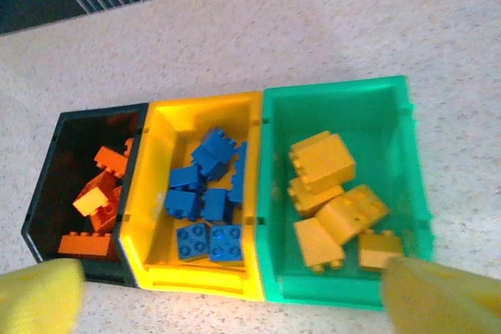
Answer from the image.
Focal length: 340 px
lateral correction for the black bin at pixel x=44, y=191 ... left
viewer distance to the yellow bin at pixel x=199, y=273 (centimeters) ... 29.3
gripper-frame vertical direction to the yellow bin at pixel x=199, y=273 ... down
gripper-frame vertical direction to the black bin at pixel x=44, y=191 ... down
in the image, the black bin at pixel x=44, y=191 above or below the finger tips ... above
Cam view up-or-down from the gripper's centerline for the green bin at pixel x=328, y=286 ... down
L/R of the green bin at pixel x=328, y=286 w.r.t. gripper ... right
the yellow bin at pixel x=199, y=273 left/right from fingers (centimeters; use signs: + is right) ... -2.5
